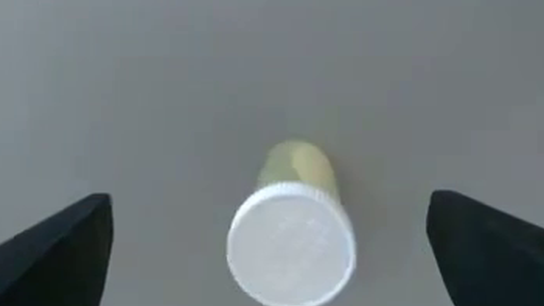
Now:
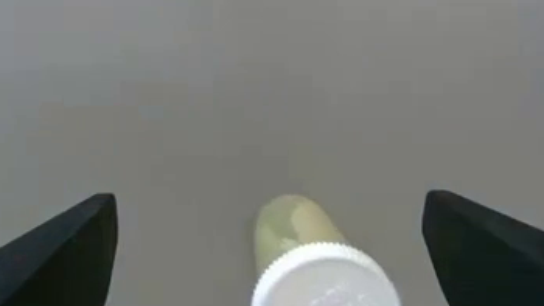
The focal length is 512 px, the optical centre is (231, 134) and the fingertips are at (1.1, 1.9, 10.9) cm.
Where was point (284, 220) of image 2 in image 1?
[285, 165]
